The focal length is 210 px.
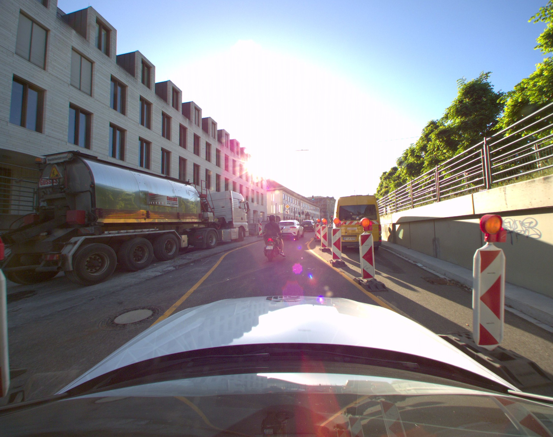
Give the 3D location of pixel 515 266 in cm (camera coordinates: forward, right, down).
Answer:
(397, 451, 93)

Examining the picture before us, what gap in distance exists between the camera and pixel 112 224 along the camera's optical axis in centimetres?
672

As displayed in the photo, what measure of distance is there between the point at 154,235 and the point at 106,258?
2.27 metres

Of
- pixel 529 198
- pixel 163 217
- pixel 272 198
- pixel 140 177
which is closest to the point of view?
pixel 529 198

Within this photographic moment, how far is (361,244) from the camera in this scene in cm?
466

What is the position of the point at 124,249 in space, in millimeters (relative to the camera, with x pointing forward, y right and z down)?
(6290, -4723, 963)

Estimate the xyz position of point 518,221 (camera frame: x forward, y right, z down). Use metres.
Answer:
(3.87, 4.46, 0.08)

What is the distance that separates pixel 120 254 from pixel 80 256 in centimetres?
123

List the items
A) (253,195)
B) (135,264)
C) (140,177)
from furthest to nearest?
(253,195)
(140,177)
(135,264)

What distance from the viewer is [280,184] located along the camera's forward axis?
240ft

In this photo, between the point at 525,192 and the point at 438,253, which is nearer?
the point at 525,192

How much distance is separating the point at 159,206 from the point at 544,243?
1001 cm

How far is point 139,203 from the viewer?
696 centimetres

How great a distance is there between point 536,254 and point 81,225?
33.1ft

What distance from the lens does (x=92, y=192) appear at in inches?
222

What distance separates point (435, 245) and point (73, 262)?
33.2 ft

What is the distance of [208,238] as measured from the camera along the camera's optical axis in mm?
10539

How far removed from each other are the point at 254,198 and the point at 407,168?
90.1 ft

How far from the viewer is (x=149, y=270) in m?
6.53

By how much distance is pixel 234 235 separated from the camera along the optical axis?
13262 mm

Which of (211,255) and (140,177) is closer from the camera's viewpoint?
(140,177)

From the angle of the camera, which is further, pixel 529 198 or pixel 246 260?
pixel 246 260

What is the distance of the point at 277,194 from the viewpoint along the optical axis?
198 ft
